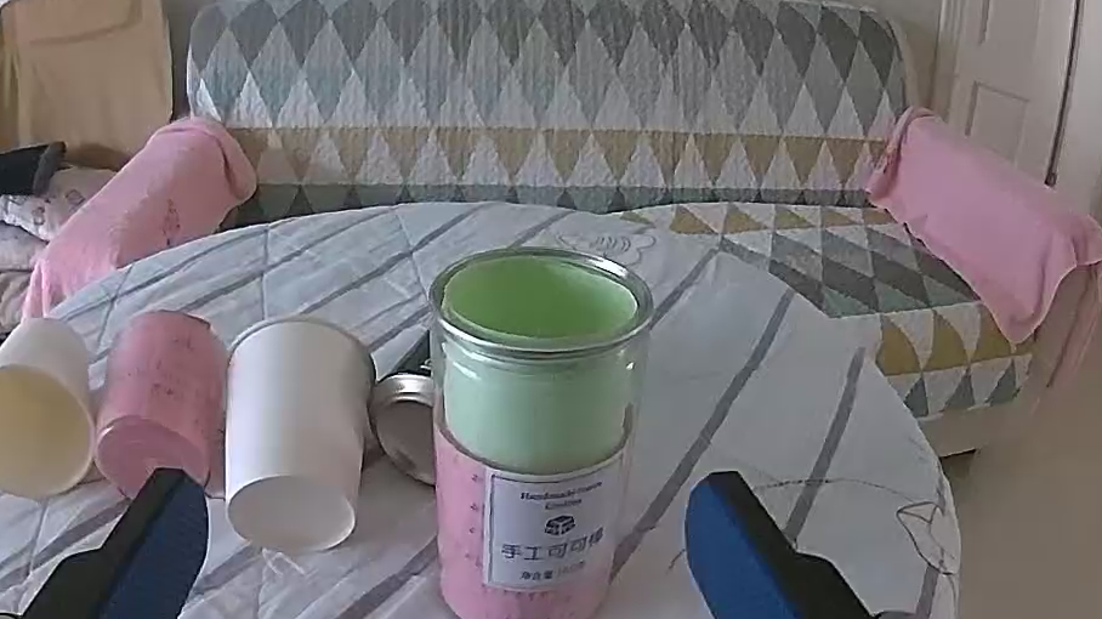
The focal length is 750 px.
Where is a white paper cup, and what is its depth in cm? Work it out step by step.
Pixel: (297, 374)
Opposite edges: (225, 431), (366, 438)
Apparent size = √((366 - 225)² + (438 - 431)²) = 141 px
Real size ≈ 5.8 cm
Depth = focal length × real size / apparent size = 750 × 5.8 / 141 = 30.9 cm
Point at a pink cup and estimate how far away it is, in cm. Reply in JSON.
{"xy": [163, 401], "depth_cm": 31.1}
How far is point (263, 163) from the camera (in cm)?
144.1
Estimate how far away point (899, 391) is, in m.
1.036
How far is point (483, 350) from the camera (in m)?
0.207
